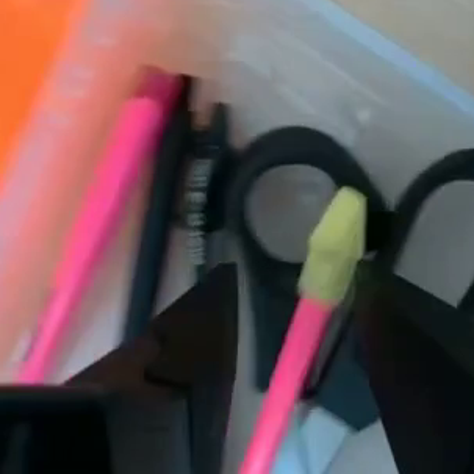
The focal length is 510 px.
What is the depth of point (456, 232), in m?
0.120
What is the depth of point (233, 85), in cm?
13.8
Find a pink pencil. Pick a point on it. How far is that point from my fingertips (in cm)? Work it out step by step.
Where the fingertips would meet: at (295, 281), depth ≈ 10.9 cm
Pink pencil: at (144, 113), depth ≈ 13.4 cm
Forward = object depth - fingertip depth = 13.4 - 10.9 = 2.5 cm
Right of the fingertips ≈ -3.7 cm
Down from the fingertips ≈ -4.0 cm
Distance = sqrt(forward^2 + right^2 + down^2) = sqrt(2.5^2 + (-3.7)^2 + (-4.0)^2) = 6.0 cm
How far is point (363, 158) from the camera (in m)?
0.127
